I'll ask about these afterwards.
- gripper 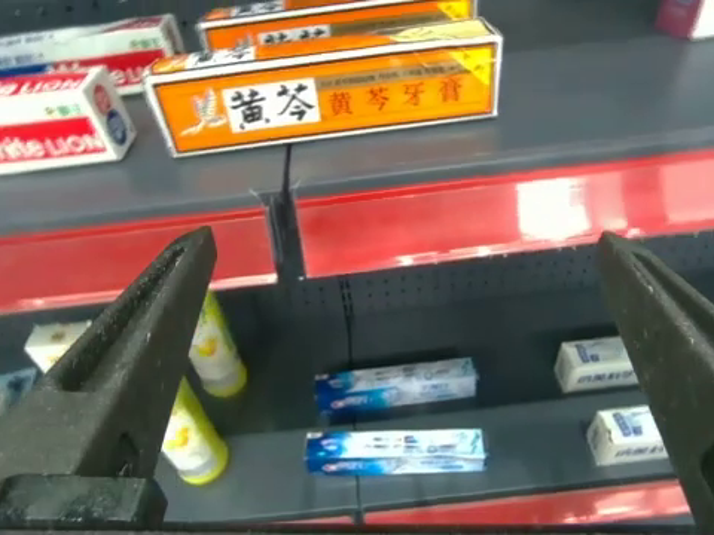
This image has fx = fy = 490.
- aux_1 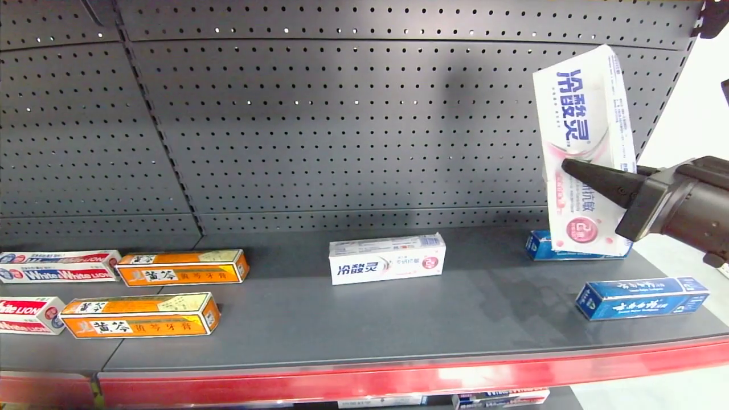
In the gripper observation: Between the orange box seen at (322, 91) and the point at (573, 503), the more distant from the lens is the point at (573, 503).
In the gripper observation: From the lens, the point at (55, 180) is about 279 millimeters away.
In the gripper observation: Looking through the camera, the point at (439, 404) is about 627 millimeters away.
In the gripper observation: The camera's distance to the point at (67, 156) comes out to 285 millimeters.
